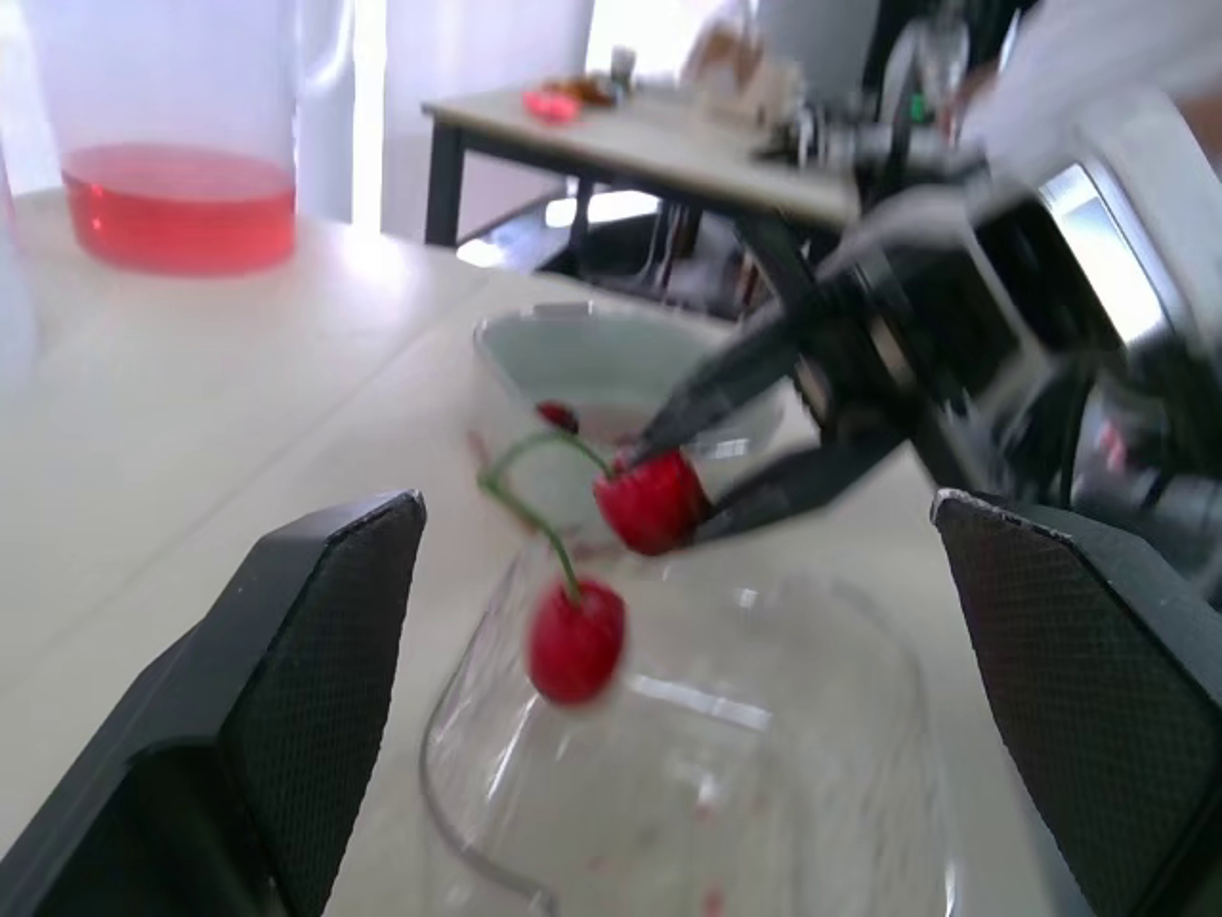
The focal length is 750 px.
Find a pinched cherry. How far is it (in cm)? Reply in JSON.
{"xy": [575, 639], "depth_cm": 27.3}
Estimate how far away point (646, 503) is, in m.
0.191
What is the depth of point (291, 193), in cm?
63.2
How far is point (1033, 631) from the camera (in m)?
0.077
